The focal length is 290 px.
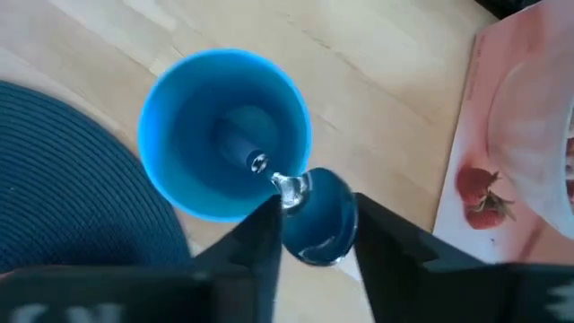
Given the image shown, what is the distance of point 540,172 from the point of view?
0.530 ft

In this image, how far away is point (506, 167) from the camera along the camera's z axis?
18.3 centimetres

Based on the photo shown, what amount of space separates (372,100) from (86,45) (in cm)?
23.1

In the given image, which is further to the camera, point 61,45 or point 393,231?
point 61,45

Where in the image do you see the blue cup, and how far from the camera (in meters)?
(193, 108), 0.173 meters

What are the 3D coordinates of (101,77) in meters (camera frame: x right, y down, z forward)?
(-0.146, -0.066, 0.229)

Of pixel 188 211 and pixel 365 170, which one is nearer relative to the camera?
pixel 188 211

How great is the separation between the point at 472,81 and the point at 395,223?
0.669 feet

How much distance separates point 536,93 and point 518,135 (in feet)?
0.085

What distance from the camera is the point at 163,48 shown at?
22.9 cm

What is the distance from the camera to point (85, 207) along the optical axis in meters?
0.232

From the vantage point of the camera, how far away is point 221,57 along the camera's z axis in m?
0.134

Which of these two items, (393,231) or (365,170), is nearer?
(393,231)

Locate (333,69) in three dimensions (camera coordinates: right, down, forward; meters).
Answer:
(0.038, -0.072, 0.231)

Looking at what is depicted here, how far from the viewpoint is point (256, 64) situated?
0.135m

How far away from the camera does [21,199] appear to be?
23.1cm

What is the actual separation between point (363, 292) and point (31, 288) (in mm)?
245

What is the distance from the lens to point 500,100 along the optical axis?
19.5cm
